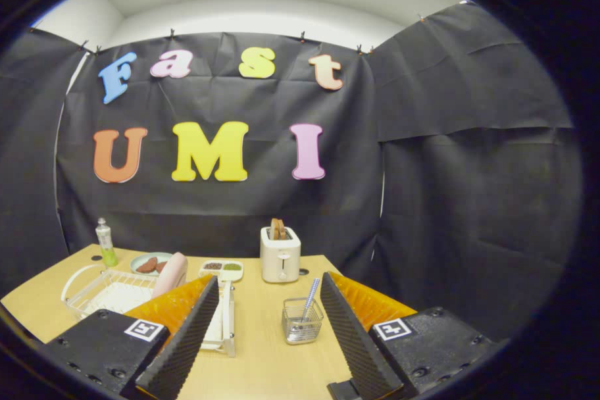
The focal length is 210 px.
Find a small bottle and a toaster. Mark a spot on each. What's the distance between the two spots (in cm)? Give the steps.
Small bottle: at (103, 230), depth ~ 57.8 cm
Toaster: at (279, 250), depth ~ 60.8 cm
Offset in the image plane ~ 63.5 cm
Depth offset = 60.8 - 57.8 = 3.0 cm
Total distance = sqrt(offset in the image plane**2 + depth offset**2) = sqrt(63.5**2 + 3.0**2) = 63.6 cm
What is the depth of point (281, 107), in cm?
91.9
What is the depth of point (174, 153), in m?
0.855
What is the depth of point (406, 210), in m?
0.808
